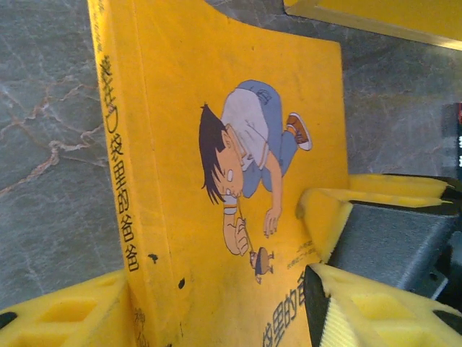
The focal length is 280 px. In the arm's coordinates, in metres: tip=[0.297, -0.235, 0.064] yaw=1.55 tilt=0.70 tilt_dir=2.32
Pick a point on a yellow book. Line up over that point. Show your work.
Yellow book: at (258, 103)
Spot straight below the gripper: (176, 247)
Error right in the image: about 0.038 m
Error up in the image: about 0.072 m
Image right, in the arm's axes = (cos(yaw), sin(yaw)) = (cos(1.55), sin(1.55)) = (0.021, 1.000)
Image up, in the arm's axes = (-sin(yaw), cos(yaw)) = (-1.000, 0.021)
Move = error right * image right + error up * image up = 0.038 * (0.021, 1.000) + 0.072 * (-1.000, 0.021) = (-0.071, 0.040) m
Target = tip + move = (0.297, -0.235) + (-0.071, 0.040) = (0.226, -0.195) m
Distance to move = sqrt((-0.071)^2 + 0.040^2) = 0.081 m
Lined up already (within 0.02 m)? 0.081 >= 0.02, so no
